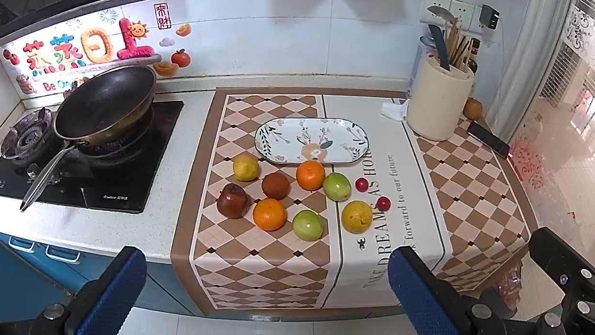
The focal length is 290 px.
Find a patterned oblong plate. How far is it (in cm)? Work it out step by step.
Pixel: (288, 134)
Endpoints: (254, 141), (369, 141)
Apparent size = 369 − 254 = 115 px
Physical size ≈ 28.3 cm
Distance = focal length × physical size ÷ apparent size = 290 × 28.3 ÷ 115 = 71.4 cm
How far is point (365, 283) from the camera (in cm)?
58.1
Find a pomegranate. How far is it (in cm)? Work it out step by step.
Pixel: (233, 201)
Endpoints: (224, 215), (242, 187)
Apparent size = √((242 − 224)² + (215 − 187)²) = 33 px
Physical size ≈ 6.7 cm
Distance = focal length × physical size ÷ apparent size = 290 × 6.7 ÷ 33 = 58.9 cm
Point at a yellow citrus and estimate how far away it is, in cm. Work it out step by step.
Pixel: (356, 215)
Endpoints: (356, 200), (356, 234)
Apparent size = 234 − 200 = 34 px
Physical size ≈ 6.6 cm
Distance = focal length × physical size ÷ apparent size = 290 × 6.6 ÷ 34 = 56.3 cm
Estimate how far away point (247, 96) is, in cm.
87.8
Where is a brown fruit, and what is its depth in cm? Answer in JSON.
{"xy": [276, 184], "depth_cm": 60.0}
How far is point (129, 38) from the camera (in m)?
0.78
